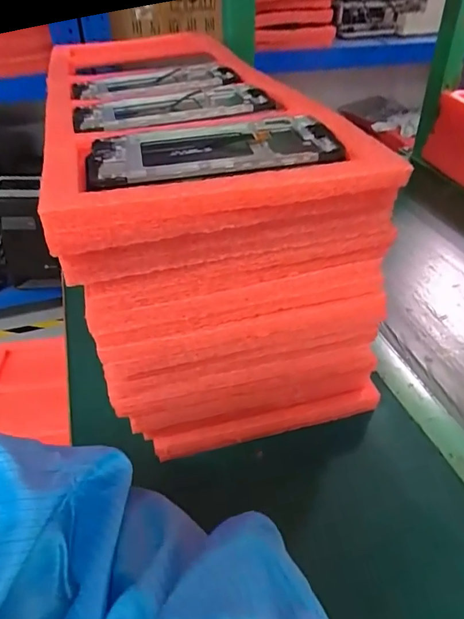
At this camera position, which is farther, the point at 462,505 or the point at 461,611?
the point at 462,505

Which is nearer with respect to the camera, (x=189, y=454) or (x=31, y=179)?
(x=189, y=454)

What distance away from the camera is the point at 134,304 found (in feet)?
0.94

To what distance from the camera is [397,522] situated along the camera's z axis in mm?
368

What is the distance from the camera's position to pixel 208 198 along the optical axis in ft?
0.80

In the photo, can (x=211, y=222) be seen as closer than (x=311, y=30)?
Yes

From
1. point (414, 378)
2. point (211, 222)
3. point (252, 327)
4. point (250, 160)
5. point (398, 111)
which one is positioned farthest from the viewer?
point (398, 111)

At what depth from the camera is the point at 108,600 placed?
0.754 feet

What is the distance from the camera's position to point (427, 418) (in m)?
0.43

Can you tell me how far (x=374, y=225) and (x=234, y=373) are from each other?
0.478 feet

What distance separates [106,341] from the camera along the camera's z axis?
0.30 meters

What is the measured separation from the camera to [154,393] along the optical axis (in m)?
0.34

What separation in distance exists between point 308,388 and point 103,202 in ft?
0.76

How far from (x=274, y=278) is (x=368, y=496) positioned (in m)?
0.21

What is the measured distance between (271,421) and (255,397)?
4.4 centimetres

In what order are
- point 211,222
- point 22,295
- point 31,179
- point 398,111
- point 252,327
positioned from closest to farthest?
point 211,222 → point 252,327 → point 31,179 → point 22,295 → point 398,111

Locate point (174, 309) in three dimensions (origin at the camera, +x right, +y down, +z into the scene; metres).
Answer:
(-0.037, 0.000, 0.296)

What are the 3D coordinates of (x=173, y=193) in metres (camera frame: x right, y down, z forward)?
(-0.031, -0.062, 0.243)

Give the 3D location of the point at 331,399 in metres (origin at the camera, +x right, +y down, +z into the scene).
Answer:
(0.090, 0.082, 0.415)

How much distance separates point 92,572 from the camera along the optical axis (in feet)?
0.81

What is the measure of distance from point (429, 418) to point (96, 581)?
32.5 cm

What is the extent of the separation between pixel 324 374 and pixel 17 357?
2.371 ft

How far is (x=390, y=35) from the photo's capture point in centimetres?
161.1
